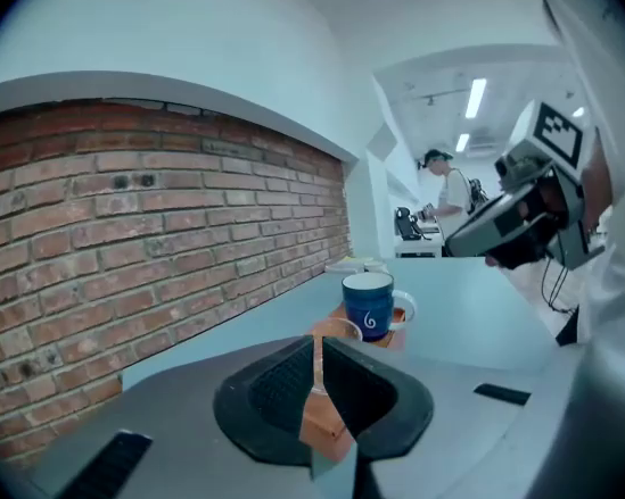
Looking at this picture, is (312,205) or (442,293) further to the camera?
(312,205)

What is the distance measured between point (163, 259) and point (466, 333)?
71.3 centimetres

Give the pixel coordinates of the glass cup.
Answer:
(337,331)

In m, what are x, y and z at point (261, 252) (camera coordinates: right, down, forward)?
(-0.182, 0.012, 0.599)

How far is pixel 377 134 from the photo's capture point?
0.92 meters

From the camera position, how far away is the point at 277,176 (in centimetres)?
66.7

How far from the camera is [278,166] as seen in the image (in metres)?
0.67

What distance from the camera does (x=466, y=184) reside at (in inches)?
43.20

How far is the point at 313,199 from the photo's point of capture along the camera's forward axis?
2.788 feet

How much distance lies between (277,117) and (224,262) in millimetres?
519

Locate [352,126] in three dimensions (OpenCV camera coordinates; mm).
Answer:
(246, -784, 946)

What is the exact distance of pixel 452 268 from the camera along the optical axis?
0.62 meters

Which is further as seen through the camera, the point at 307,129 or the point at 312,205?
the point at 312,205

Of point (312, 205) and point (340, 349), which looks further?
point (312, 205)

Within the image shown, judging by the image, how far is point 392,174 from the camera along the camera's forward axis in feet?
5.31

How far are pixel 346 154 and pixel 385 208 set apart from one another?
50.0 cm

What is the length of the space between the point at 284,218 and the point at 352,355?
0.65m

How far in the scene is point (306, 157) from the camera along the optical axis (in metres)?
0.82
